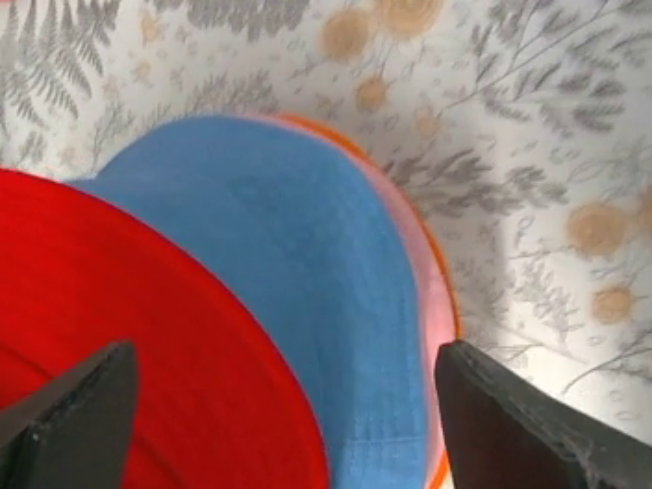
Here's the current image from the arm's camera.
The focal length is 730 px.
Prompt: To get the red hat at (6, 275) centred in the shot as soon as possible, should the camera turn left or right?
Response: left

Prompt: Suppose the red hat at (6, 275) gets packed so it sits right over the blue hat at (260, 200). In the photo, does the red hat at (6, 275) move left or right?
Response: right

